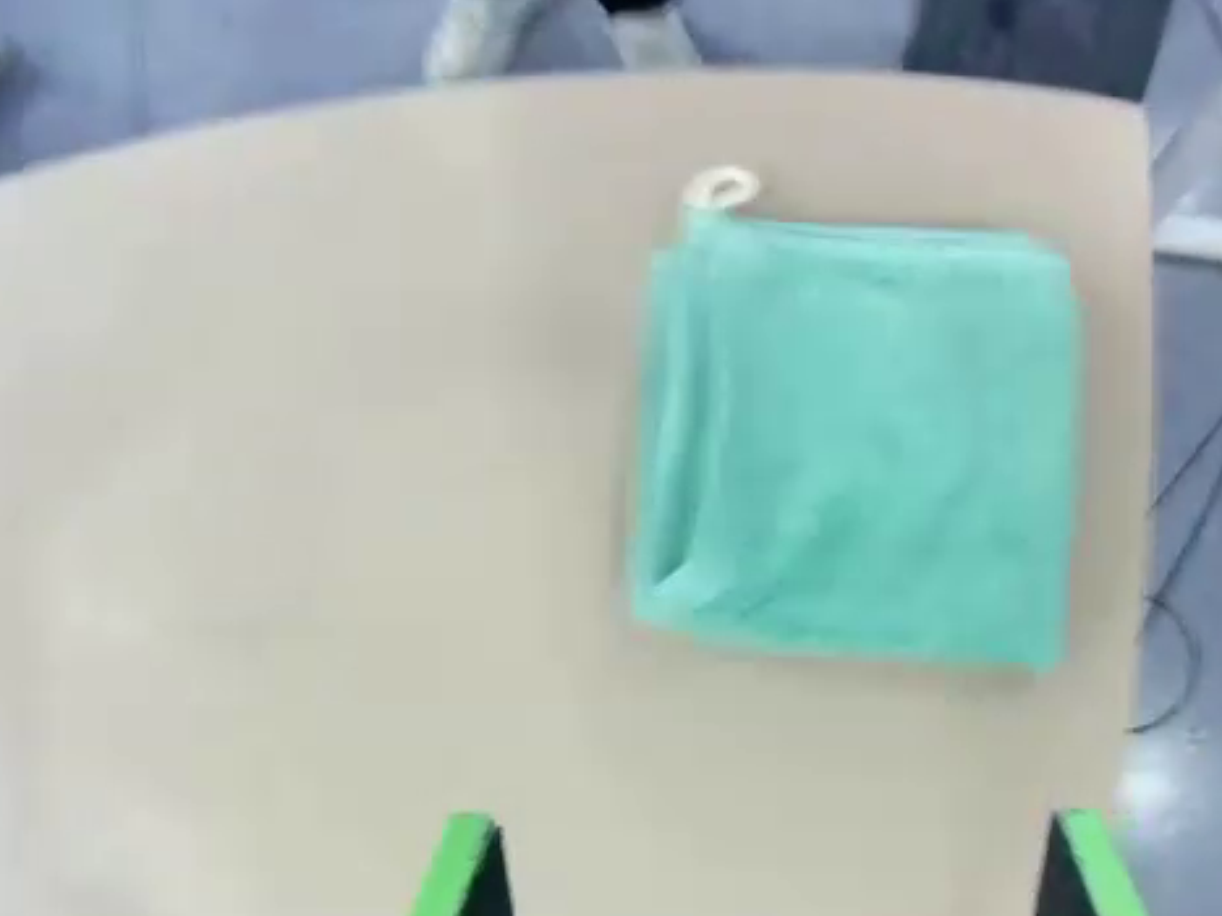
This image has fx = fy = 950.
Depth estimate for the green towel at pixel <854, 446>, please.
0.360 m
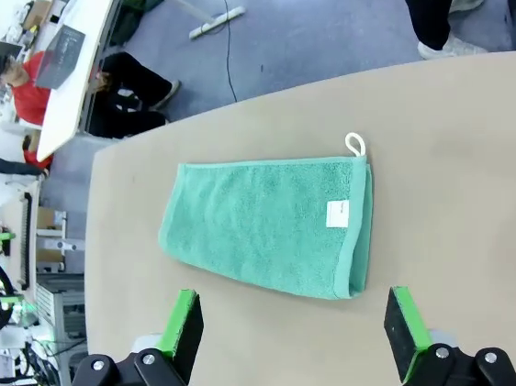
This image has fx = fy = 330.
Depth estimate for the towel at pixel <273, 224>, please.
0.444 m
